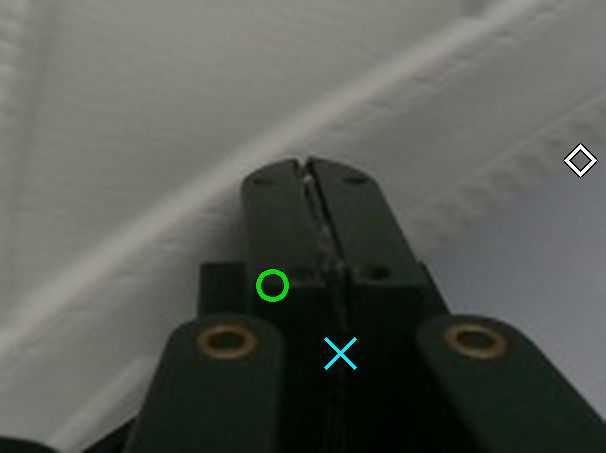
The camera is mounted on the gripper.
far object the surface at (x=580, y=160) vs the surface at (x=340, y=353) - The surface at (x=580, y=160).
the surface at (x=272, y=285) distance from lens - 3.2 inches.
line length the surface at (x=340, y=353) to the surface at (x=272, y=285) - 0.4 inches.
